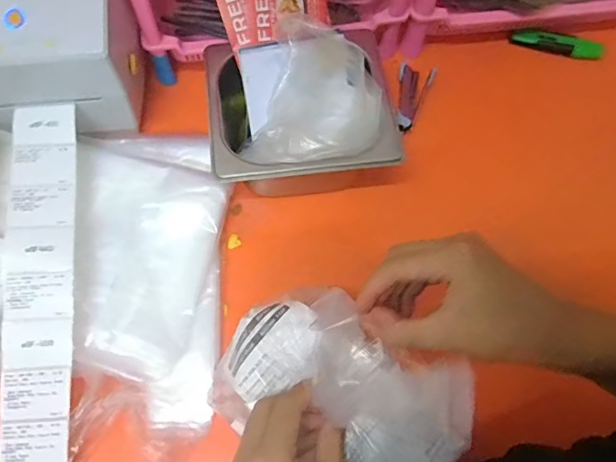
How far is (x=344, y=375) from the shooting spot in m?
0.35

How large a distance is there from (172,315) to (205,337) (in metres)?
0.04

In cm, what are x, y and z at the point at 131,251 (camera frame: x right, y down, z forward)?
(-17.5, 2.0, 47.5)

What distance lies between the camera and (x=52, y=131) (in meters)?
0.46

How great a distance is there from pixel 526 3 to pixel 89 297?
58.0 cm

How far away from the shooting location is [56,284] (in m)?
0.43

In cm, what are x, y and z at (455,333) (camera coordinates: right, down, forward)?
(8.9, 6.2, 31.4)

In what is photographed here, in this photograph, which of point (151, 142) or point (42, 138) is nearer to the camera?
point (42, 138)

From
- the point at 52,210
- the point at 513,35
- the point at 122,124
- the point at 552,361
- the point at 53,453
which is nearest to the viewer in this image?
the point at 552,361

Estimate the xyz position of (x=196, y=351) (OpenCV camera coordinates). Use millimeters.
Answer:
(-106, 112, 457)

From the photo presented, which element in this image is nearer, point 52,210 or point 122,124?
point 52,210

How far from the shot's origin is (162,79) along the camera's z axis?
583mm

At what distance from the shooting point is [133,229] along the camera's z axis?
48.0 cm

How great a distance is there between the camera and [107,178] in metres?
0.49

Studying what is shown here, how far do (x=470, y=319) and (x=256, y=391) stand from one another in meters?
0.15

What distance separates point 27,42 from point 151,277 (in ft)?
0.80

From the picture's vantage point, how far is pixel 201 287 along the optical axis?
475 millimetres

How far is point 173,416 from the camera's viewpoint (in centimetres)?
44.1

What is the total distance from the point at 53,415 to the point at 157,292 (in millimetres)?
135

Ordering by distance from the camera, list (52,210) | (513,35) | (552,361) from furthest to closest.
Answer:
(513,35) > (52,210) > (552,361)

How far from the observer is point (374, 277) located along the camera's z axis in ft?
1.12

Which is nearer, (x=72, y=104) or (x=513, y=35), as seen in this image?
(x=72, y=104)

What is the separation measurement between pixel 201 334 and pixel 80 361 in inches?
4.31
